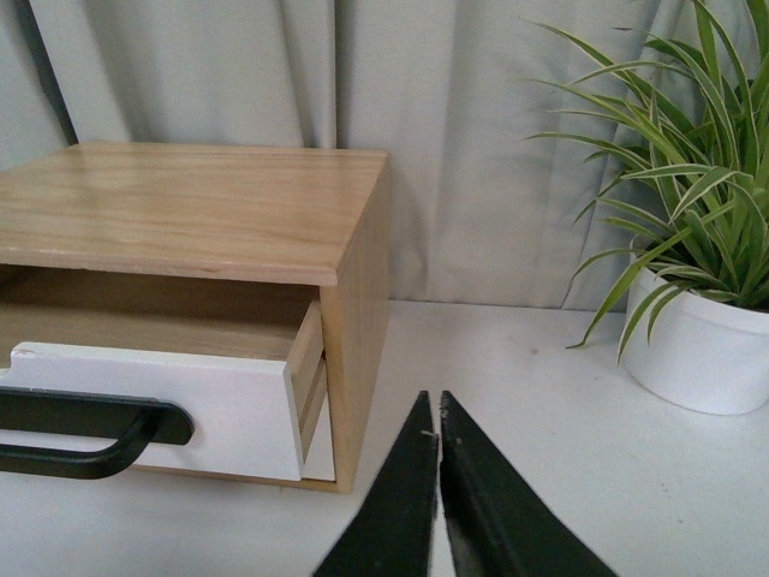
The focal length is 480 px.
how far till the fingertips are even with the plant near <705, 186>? 0.178 m
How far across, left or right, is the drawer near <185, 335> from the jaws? 0.157 m to the left
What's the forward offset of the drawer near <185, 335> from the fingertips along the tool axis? 0.216 m
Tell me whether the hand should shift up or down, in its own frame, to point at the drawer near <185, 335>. down
